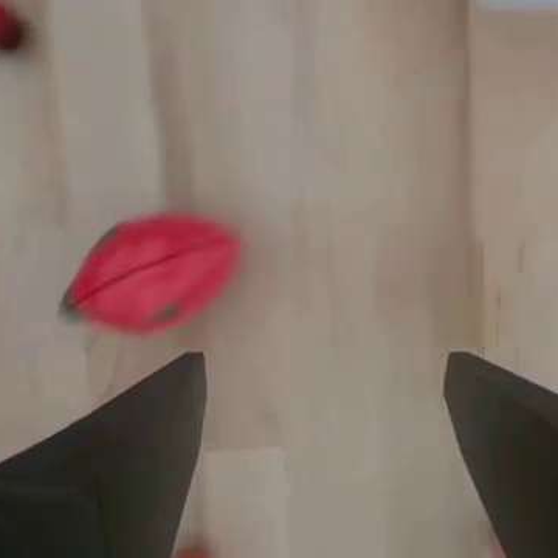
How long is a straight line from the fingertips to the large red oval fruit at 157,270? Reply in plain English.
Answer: The gap is 10.3cm.
